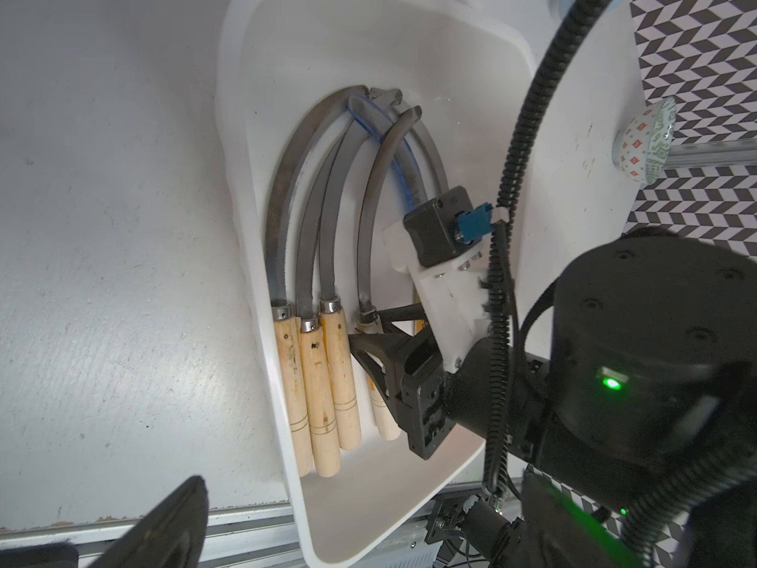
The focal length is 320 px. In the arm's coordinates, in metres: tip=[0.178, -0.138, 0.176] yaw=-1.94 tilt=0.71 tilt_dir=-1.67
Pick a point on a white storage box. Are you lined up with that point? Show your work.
White storage box: at (298, 48)
Spot straight below the gripper: (197, 326)
Gap right in the image ≈ 0.076 m
Gap up in the image ≈ 0.159 m
Image right, in the arm's axes = (cos(yaw), sin(yaw)) = (cos(-1.94), sin(-1.94)) = (-0.361, -0.933)
Image up, in the arm's axes = (-sin(yaw), cos(yaw)) = (0.933, -0.361)
Move = gap right · image right + gap up · image up = 0.076 · (-0.361, -0.933) + 0.159 · (0.933, -0.361) = (0.121, -0.128) m
Goal = tip + move = (0.178, -0.138) + (0.121, -0.128) = (0.299, -0.266) m
Distance to move = √(0.121² + (-0.128)²) = 0.176 m
Lined up (within 0.02 m)? 0.176 ≥ 0.02, so no
